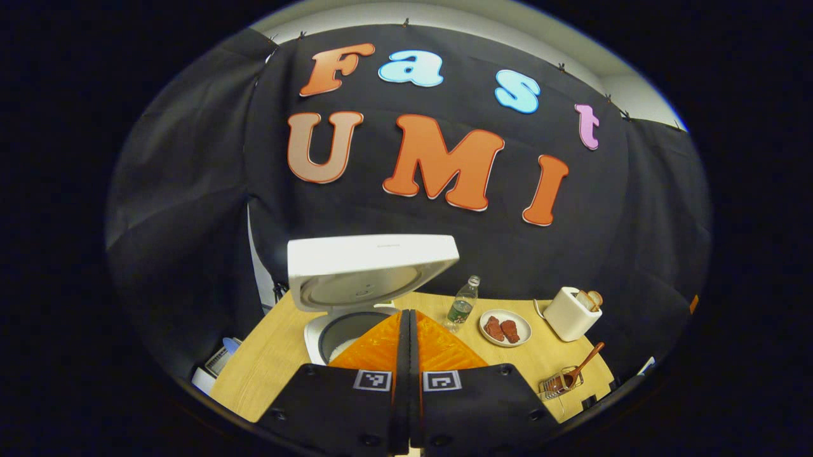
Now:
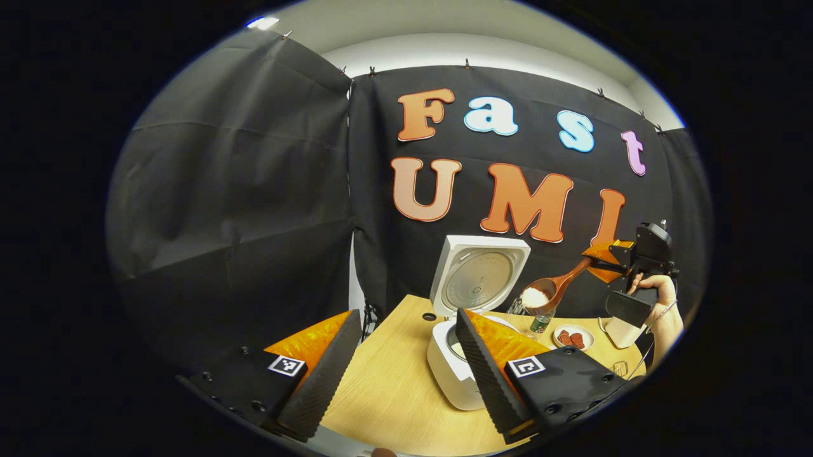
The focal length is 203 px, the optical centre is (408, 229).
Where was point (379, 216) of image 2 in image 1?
[278, 181]
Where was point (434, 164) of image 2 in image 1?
[333, 117]
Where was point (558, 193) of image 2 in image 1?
[484, 152]
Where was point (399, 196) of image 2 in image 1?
[293, 156]
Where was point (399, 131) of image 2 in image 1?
[303, 87]
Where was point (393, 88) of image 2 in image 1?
[314, 48]
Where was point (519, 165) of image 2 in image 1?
[436, 118]
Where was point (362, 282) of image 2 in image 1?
[263, 258]
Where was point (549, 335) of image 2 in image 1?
[474, 324]
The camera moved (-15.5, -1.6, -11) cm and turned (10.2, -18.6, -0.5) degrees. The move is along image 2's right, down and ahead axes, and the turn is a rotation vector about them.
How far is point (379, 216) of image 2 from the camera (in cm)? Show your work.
In image 1: (278, 181)
Lens distortion: too large to triangulate
Depth ≈ 95.4 cm
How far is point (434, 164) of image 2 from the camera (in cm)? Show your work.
In image 1: (333, 117)
Lens distortion: too large to triangulate
Depth ≈ 77.0 cm
